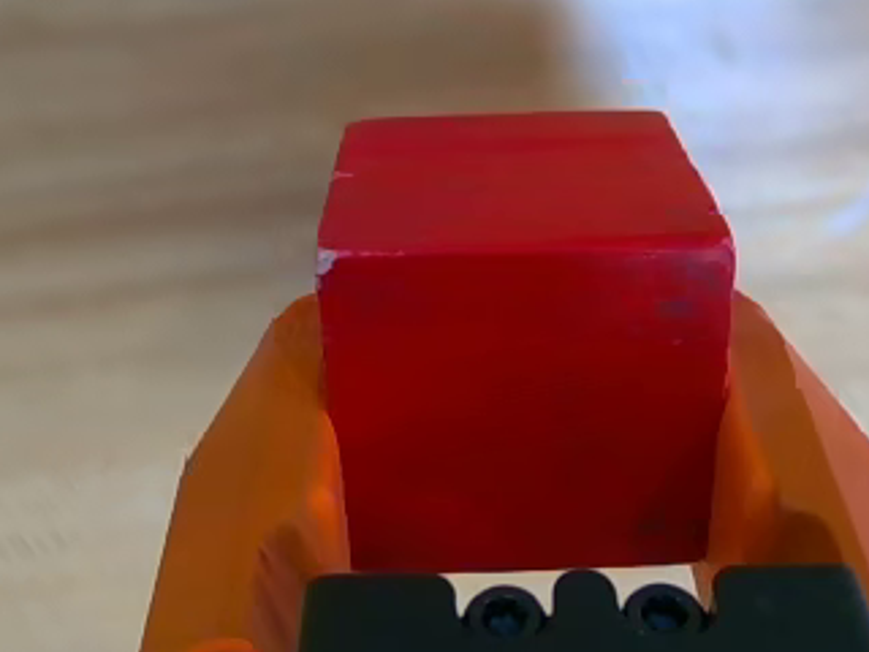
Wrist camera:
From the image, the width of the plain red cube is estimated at 4 cm.
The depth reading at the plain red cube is 11 cm.
